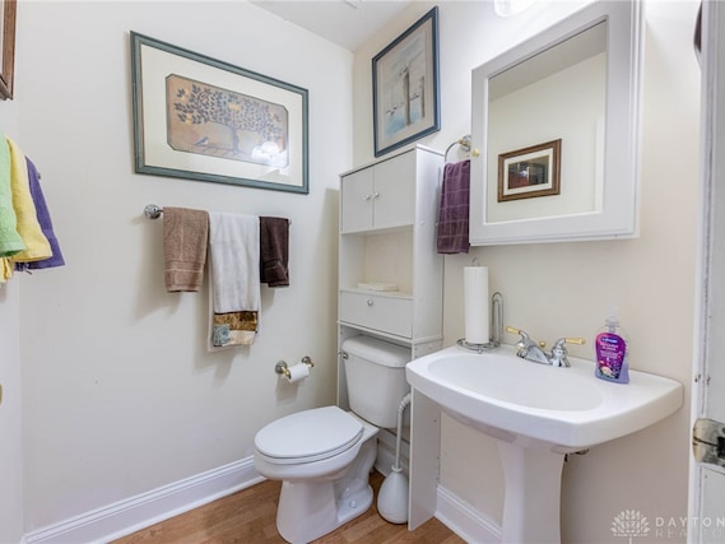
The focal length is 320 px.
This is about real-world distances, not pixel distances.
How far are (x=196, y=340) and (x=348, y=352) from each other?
2.35ft

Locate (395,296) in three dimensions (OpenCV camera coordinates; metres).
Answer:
(0.14, 0.11, 1.40)

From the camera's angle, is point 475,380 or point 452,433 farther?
point 452,433

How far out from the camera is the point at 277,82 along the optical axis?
5.31ft

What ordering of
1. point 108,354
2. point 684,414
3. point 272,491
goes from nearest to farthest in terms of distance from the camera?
1. point 684,414
2. point 108,354
3. point 272,491

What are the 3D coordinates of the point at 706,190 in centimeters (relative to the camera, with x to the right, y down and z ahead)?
(38, -9, 38)

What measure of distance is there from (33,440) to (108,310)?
1.69 feet

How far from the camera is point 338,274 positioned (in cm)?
182

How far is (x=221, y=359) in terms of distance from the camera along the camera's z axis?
1.50 metres

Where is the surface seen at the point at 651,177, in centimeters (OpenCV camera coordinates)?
(78, -26, 92)

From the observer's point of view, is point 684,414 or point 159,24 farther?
point 159,24

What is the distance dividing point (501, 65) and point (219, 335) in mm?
1533

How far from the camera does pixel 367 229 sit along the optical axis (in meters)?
1.52

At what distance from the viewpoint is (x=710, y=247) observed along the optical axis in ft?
1.23

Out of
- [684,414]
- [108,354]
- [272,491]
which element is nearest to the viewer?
[684,414]

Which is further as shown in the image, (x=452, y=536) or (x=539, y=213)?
(x=452, y=536)

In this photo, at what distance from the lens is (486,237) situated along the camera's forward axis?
3.84 ft

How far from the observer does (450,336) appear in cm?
140

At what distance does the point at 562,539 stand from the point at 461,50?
1844 mm

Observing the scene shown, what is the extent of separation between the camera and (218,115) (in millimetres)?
1459

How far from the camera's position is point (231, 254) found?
1426mm

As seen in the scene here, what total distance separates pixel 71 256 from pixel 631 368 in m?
1.92

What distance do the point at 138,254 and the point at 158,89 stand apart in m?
0.70
